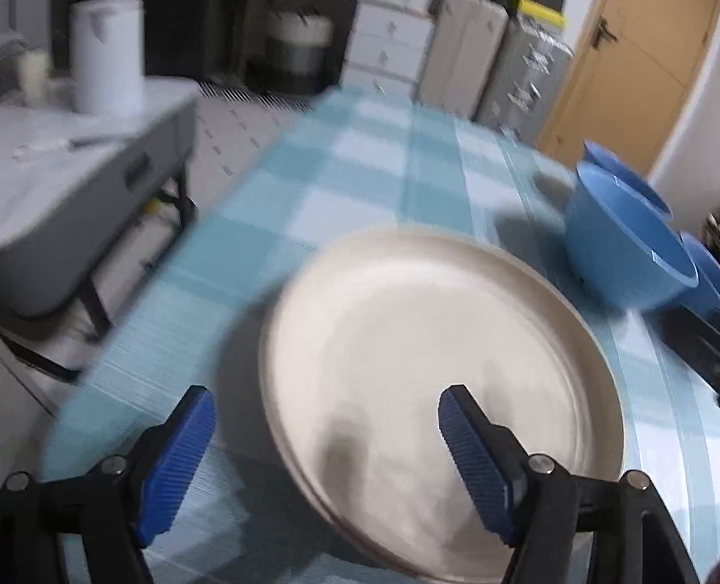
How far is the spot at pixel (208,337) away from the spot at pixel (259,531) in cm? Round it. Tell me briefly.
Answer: Straight-line distance, the spot at pixel (208,337) to the spot at pixel (259,531): 10 cm.
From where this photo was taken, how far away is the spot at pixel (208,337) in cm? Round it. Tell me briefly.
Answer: The distance from the camera to the spot at pixel (208,337) is 18 cm.
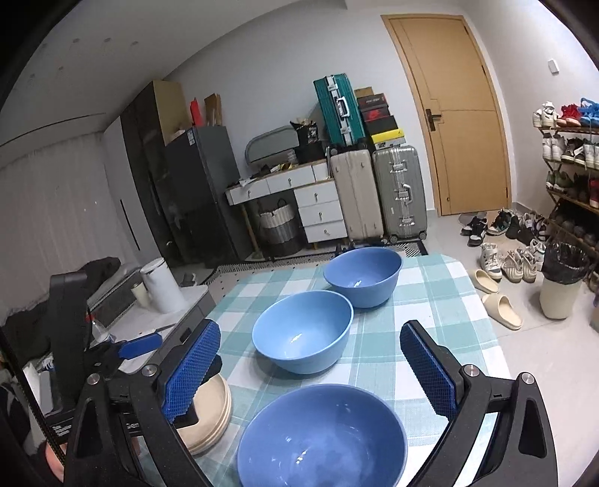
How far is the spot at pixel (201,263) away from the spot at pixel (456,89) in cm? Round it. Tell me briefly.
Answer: Straight-line distance, the spot at pixel (201,263) to the spot at pixel (456,89): 323 cm.
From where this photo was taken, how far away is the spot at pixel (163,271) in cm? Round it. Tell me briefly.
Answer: The distance from the camera to the spot at pixel (163,271) is 83 cm.
